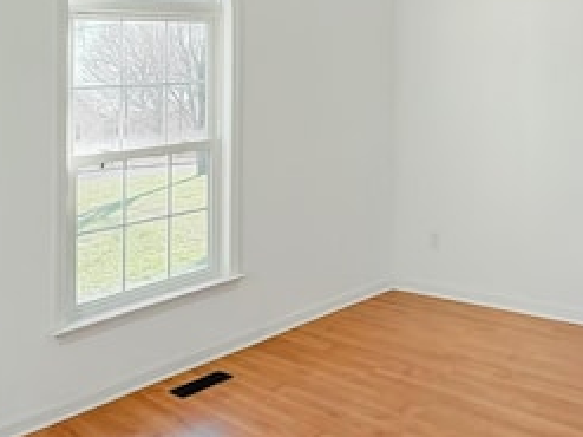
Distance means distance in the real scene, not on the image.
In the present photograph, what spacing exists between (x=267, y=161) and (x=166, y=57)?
834 mm

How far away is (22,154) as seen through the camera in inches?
126

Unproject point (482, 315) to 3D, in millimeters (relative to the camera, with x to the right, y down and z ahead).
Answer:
(1219, 610, 4397)

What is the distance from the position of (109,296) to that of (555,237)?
256 cm

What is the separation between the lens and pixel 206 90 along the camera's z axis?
400 cm

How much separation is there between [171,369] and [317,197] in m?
1.41

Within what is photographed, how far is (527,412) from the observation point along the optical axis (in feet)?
9.99

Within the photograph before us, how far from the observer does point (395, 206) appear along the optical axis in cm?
510

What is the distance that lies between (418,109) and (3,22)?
8.95ft

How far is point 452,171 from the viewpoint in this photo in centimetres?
470

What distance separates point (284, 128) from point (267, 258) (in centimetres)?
78

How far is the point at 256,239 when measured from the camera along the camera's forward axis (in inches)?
165

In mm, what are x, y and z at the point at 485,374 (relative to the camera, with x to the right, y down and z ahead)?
(977, 777, 3489)

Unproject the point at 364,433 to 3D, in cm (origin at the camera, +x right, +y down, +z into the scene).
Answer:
(32, 89, 298)

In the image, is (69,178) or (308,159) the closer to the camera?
(69,178)

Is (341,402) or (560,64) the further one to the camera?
(560,64)

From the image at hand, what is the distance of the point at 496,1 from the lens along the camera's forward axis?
4.31 metres

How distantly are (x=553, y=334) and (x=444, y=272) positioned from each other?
102 centimetres

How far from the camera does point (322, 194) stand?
15.0 feet

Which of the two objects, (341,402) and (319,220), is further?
(319,220)

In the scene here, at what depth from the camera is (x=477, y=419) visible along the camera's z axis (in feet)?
9.92
